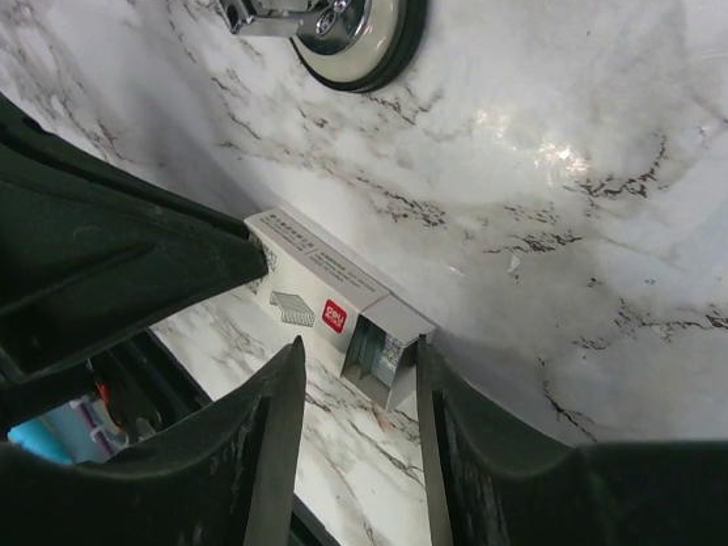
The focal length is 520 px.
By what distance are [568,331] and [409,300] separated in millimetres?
49

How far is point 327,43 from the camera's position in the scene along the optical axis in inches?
5.08

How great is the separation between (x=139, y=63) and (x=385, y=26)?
0.136m

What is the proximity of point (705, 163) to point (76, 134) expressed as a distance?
0.288 meters

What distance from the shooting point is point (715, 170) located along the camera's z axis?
0.092m

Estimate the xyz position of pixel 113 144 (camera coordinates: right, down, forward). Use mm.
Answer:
(-121, -62, 252)

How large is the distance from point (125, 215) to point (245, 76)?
59 millimetres

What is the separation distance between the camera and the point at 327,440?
0.692ft

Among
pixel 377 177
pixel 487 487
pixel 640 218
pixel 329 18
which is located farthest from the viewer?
pixel 377 177

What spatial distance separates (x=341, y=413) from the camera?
0.198m

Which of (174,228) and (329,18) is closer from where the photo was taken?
(329,18)

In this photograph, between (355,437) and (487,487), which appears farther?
(355,437)

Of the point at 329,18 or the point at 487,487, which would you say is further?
the point at 329,18

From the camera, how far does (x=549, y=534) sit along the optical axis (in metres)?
0.042

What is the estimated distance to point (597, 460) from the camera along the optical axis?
3.3 centimetres

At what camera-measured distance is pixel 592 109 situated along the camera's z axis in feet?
0.339

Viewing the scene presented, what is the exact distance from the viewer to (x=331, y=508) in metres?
0.228

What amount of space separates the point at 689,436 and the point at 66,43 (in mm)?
294

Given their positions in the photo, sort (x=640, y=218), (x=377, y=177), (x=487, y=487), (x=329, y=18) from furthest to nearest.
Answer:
(x=377, y=177), (x=329, y=18), (x=640, y=218), (x=487, y=487)

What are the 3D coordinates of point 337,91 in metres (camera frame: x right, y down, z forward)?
(-0.007, -0.048, 0.138)

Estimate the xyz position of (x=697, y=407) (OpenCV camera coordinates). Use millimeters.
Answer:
(72, 29, 107)

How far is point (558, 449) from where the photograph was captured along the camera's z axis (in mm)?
72

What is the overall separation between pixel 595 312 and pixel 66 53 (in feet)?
0.871
